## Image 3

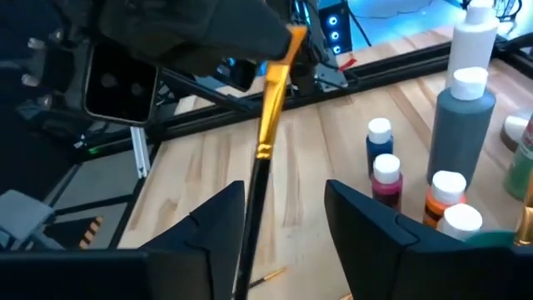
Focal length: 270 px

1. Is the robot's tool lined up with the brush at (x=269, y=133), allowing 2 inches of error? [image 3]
Yes.
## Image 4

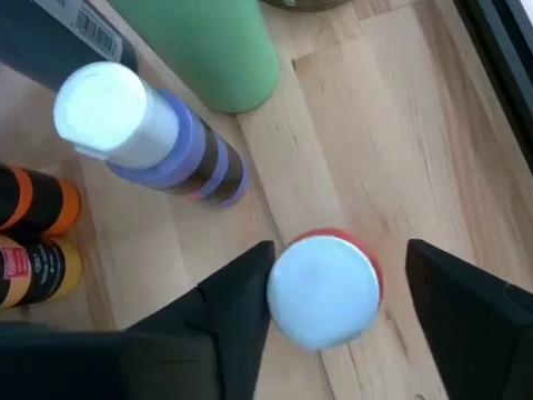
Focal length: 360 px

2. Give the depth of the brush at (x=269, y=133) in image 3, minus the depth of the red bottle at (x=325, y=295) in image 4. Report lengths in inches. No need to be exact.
1 inch.
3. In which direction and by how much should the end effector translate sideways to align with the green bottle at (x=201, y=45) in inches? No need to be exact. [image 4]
Left: 2 inches.
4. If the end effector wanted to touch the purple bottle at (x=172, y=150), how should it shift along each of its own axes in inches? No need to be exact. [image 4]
Left: 2 inches, then up: 1 inch, then forward: 1 inch.
